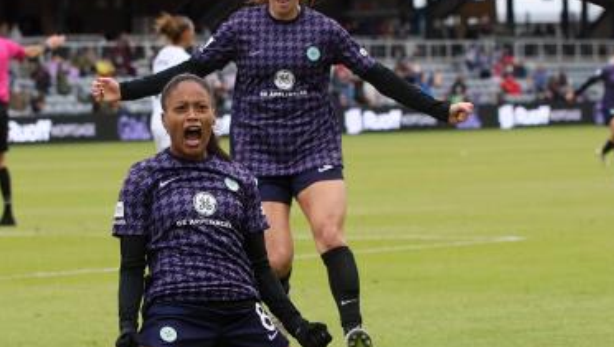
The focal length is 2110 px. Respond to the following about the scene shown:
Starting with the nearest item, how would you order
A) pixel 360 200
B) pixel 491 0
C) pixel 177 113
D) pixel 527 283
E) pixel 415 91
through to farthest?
pixel 177 113 → pixel 415 91 → pixel 527 283 → pixel 360 200 → pixel 491 0

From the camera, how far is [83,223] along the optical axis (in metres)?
23.6

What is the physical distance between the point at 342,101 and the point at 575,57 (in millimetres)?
13787

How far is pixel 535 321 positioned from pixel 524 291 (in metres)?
1.95

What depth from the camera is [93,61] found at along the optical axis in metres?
57.8

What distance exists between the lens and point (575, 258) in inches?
701

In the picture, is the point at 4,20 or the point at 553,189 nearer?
the point at 553,189

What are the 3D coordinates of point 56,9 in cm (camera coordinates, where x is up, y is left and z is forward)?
(497, 756, 6372)

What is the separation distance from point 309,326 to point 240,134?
2916 millimetres

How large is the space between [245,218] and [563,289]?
645 centimetres

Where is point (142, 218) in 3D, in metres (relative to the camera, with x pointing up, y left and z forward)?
(-0.20, 0.71, 9.04)

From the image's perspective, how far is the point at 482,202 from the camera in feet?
86.3

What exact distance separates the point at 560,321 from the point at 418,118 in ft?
154

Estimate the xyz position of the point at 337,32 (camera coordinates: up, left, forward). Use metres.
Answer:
(0.76, -0.16, 11.39)

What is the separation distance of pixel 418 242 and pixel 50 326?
728 cm

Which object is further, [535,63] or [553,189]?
[535,63]

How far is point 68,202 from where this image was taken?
27900 mm

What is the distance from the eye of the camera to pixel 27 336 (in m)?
12.9

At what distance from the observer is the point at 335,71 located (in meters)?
58.0

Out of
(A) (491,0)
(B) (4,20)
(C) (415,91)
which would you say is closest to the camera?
(C) (415,91)

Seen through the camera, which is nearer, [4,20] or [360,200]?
[360,200]

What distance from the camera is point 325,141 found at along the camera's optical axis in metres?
11.5

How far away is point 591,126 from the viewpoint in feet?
200
